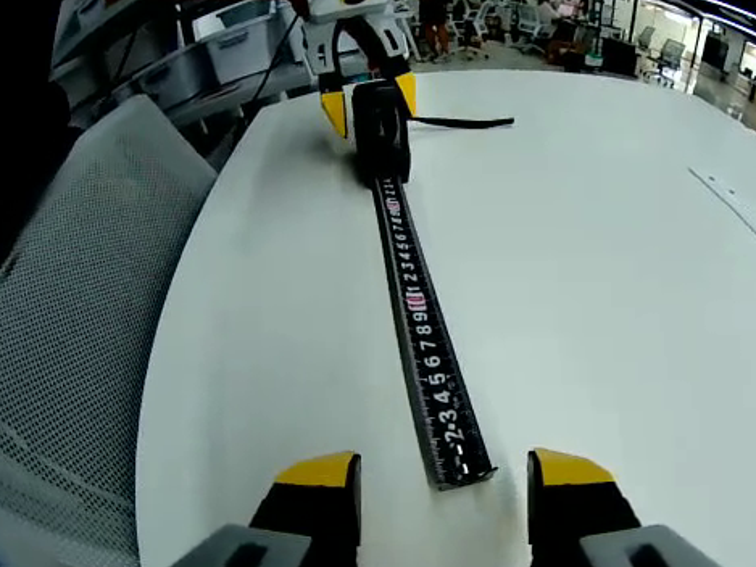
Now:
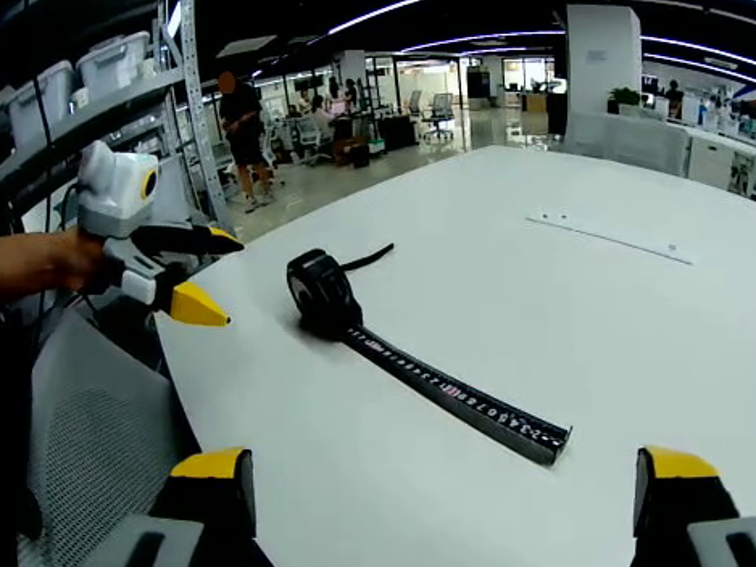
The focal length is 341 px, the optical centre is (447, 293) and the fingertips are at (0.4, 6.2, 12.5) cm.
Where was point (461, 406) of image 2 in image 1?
[405, 328]
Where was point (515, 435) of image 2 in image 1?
[424, 414]
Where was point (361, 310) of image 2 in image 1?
[411, 162]
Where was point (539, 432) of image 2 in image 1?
[458, 435]
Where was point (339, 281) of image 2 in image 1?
[390, 117]
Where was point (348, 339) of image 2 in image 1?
[376, 188]
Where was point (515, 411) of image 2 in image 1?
[457, 382]
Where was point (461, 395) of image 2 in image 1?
[421, 314]
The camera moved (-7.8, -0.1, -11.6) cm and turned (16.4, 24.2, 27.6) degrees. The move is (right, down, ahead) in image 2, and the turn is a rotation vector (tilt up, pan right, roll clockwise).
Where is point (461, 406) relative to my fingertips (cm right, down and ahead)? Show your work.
Match in image 1: (405, 328)
Lens distortion: small
Without the rotation = (405, 328) rotated by (-16.4, -24.2, -27.6) degrees = (290, 504)
Parallax in x = 290 - 461 = -171 px
Pixels from centre = 290 - 447 = -157 px
Depth = (focal length * move right - pixels from centre * move ahead) / parallax = (341 * (-7.8) - (-157) * (-11.6)) / (-171) = (-2659.8 - 1821.2) / (-171) = -4481 / (-171) = 26.2 cm
Right of the camera ≈ 1.1 cm
Down from the camera ≈ 9.0 cm
From the fingertips = (right, down, depth) - fingertips = (1.1, 9.0, 26.2) - (0.4, 6.2, 12.5) = (0.7, 2.8, 13.7) cm
Between the fingers? no
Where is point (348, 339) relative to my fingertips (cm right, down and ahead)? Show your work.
Match in image 1: (376, 188)
Lens distortion: small
Without the rotation = (376, 188) rotated by (-16.4, -24.2, -27.6) degrees = (183, 367)
Parallax in x = 183 - 348 = -165 px
Pixels from centre = 183 - 447 = -264 px
Depth = (focal length * move right - pixels from centre * move ahead) / parallax = (341 * (-7.8) - (-264) * (-11.6)) / (-165) = (-2659.8 - 3062.4) / (-165) = -5722.2 / (-165) = 34.7 cm
Right of the camera ≈ -10.4 cm
Down from the camera ≈ 4.8 cm
From the fingertips = (right, down, depth) - fingertips = (-10.4, 4.8, 34.7) - (0.4, 6.2, 12.5) = (-10.8, -1.4, 22.2) cm
Between the fingers? no
